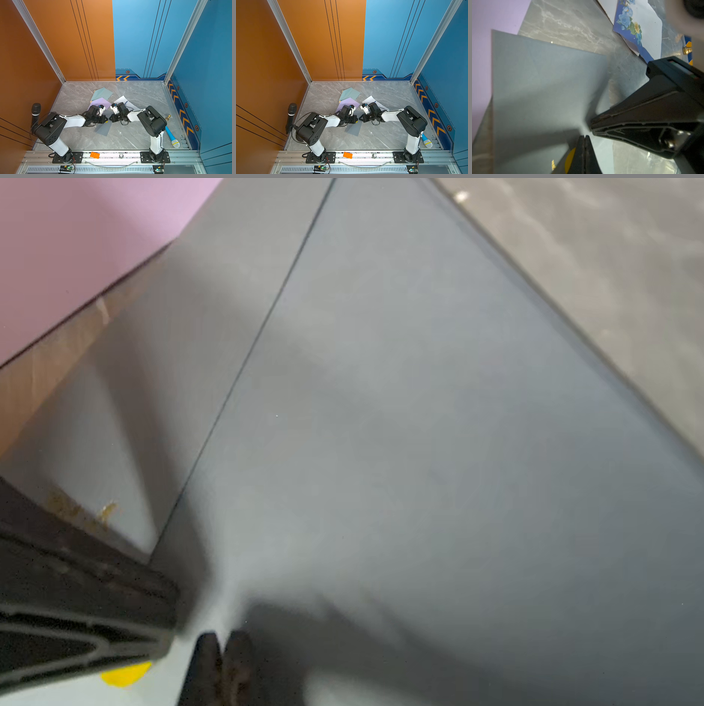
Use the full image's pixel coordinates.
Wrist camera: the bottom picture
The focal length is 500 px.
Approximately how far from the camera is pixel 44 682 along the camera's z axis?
0.319ft

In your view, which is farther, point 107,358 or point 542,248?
point 107,358

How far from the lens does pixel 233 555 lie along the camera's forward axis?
0.104 metres

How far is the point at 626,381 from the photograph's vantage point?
0.261 feet

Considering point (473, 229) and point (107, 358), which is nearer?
point (473, 229)

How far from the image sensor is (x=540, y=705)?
0.085 metres

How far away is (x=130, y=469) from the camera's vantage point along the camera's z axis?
0.116 meters

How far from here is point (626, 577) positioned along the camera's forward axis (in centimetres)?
8.0

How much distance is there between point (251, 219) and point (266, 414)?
0.039 m

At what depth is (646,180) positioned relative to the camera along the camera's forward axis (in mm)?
78

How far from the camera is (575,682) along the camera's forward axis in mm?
83

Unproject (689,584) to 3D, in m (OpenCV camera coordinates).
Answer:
(0.040, 0.016, 0.078)

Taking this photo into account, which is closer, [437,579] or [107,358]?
[437,579]

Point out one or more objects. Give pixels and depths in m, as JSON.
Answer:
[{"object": "yellow sticker", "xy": [124, 676], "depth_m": 0.114}]

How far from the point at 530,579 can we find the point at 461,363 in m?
0.031

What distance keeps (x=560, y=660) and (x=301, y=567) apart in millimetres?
41

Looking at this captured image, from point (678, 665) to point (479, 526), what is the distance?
26 millimetres

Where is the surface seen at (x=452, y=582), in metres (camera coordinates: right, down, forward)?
(0.014, 0.020, 0.088)
